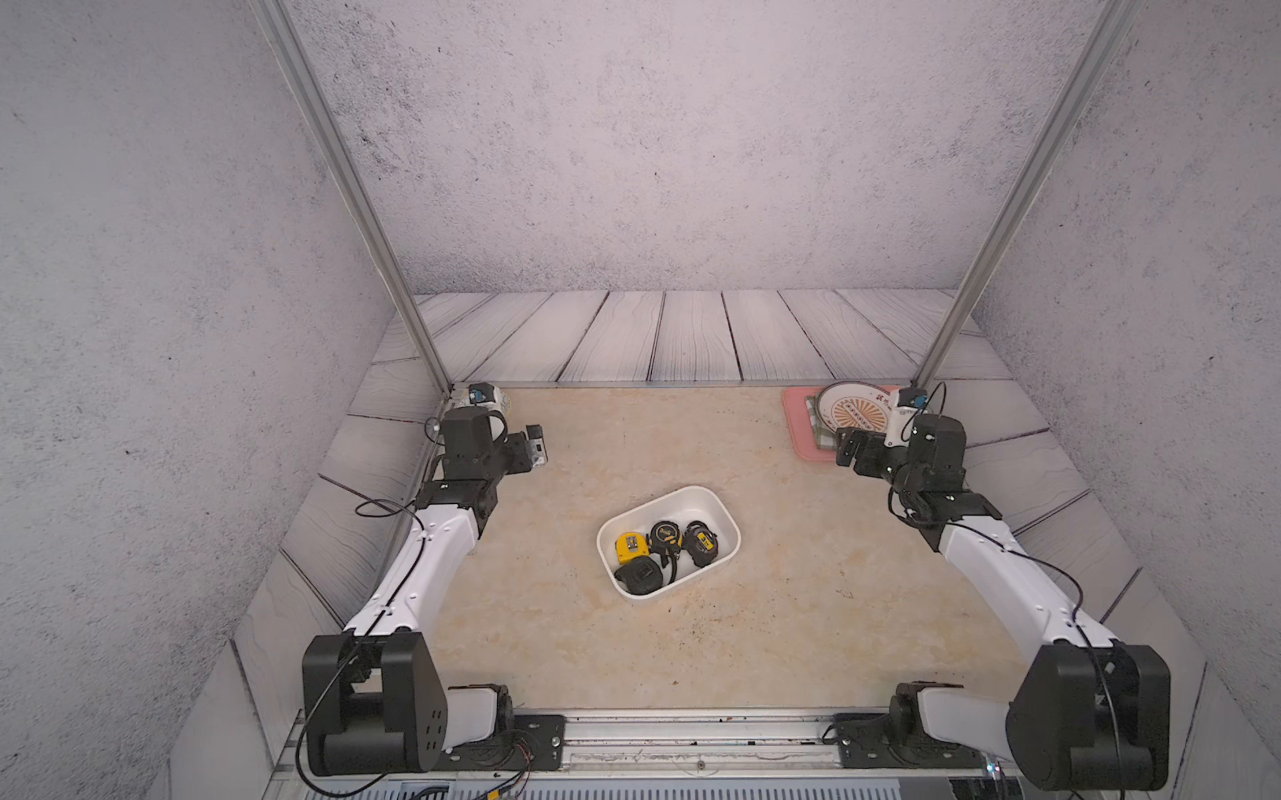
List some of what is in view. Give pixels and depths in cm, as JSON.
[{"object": "large black tape measure", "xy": [642, 575], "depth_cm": 87.9}, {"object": "white plastic storage box", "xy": [695, 503], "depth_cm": 96.8}, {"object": "round black tape measure", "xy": [666, 538], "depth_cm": 93.0}, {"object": "black yellow tape measure", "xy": [701, 545], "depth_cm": 91.8}]
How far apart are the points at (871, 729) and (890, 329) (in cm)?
81.8
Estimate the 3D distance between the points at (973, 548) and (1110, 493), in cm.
40.6
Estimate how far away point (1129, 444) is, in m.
0.729
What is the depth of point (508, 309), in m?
1.115
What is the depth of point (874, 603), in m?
0.888
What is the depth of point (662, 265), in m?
1.043
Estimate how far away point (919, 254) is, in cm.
101.7
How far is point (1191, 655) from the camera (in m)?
0.645
